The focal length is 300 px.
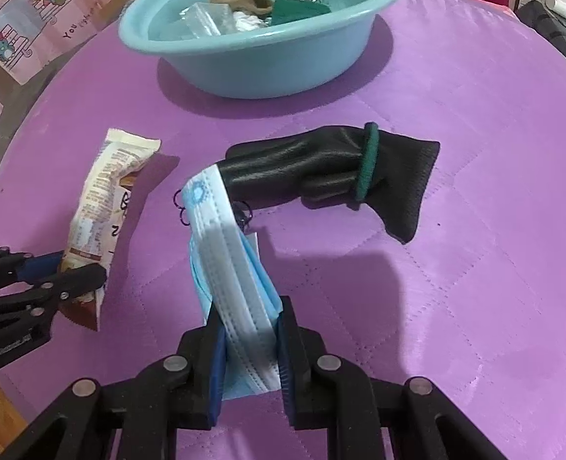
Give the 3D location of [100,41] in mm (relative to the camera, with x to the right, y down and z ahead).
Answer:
(-303, -325, 372)

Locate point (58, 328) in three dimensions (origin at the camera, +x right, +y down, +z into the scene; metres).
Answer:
(-0.194, 0.089, 0.202)

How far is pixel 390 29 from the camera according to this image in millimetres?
278

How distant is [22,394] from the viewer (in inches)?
7.06

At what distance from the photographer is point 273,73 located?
0.208 metres

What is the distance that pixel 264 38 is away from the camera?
15.4 centimetres

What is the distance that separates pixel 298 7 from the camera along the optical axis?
0.799 ft

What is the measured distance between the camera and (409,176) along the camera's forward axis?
0.163 metres

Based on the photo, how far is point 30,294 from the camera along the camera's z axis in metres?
0.124

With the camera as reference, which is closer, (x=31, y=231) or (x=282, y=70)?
(x=282, y=70)

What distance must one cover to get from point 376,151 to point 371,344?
0.113 m

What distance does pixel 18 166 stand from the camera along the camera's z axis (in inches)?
11.38

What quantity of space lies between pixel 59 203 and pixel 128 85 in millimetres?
167

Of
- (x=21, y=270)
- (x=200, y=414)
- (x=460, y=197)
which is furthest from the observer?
(x=460, y=197)

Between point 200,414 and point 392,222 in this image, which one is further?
point 392,222

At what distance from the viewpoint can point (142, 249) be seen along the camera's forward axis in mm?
219

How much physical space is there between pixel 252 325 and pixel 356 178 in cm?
10.8

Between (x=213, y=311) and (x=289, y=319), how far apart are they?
2.7 centimetres

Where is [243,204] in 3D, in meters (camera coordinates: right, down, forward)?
(-0.027, -0.017, 0.205)

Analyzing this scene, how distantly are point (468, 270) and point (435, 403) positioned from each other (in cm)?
14.0

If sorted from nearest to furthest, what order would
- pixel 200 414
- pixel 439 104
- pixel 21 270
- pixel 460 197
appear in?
pixel 200 414 < pixel 21 270 < pixel 460 197 < pixel 439 104

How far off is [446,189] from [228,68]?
0.594 feet

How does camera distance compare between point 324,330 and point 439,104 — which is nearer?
point 324,330
